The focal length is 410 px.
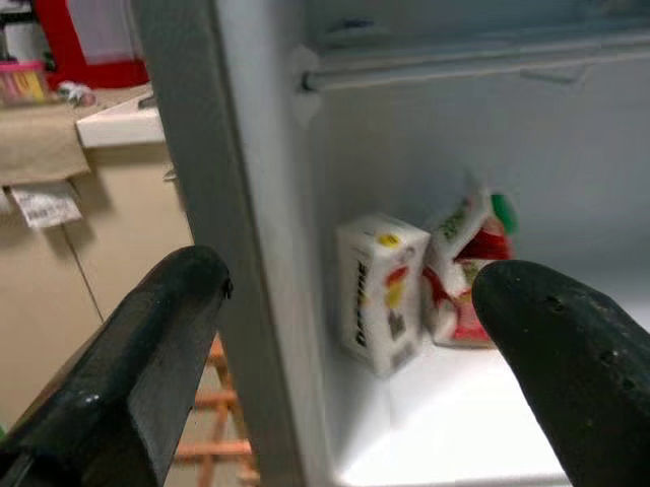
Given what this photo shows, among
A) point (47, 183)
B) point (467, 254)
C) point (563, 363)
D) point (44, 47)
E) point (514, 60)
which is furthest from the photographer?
point (44, 47)

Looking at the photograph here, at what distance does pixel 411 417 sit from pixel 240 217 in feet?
0.534

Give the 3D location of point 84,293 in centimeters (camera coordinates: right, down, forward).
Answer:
(-39.5, 8.5, 67.7)

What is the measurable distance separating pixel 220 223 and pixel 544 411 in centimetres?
11.3

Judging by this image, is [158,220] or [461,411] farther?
[158,220]

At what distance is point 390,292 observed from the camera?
24.9 centimetres

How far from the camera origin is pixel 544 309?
7.5cm

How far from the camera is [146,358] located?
6.1 centimetres

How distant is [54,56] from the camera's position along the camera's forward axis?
2.708 feet

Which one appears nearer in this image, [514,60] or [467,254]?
[514,60]

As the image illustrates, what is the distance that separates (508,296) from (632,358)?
2.8 centimetres

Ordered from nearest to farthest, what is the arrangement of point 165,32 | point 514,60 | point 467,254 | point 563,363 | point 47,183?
point 563,363
point 165,32
point 514,60
point 467,254
point 47,183

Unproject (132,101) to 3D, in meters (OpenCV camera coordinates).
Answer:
(-0.306, -0.226, 0.654)

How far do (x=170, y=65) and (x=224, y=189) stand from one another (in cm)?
4.2

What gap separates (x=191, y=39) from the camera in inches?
4.71

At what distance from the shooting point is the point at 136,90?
80.6cm

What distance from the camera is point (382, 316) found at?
0.828 feet

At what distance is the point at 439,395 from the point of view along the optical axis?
0.245m

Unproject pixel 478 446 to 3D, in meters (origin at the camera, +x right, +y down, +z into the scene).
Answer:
(0.083, 0.108, 0.215)

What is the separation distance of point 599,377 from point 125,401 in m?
0.071

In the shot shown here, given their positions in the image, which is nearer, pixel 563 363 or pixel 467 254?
pixel 563 363

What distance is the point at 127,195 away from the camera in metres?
0.599
